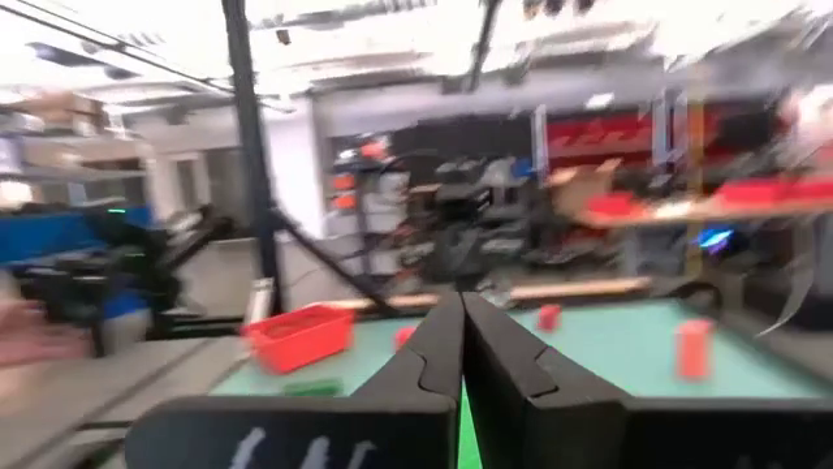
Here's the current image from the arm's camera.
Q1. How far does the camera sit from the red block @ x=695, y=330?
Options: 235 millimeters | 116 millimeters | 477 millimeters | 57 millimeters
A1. 477 millimeters

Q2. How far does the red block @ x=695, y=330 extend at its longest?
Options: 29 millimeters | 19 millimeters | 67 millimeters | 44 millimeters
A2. 67 millimeters

